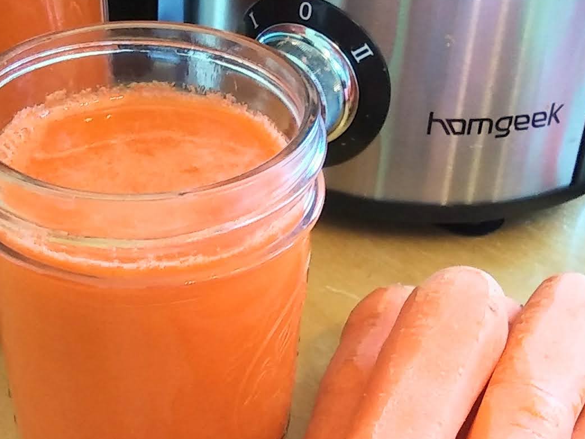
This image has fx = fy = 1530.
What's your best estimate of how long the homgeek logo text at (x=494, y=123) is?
It's about 3.9 cm long.
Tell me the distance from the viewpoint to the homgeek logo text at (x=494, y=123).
It's about 46.0 cm away.
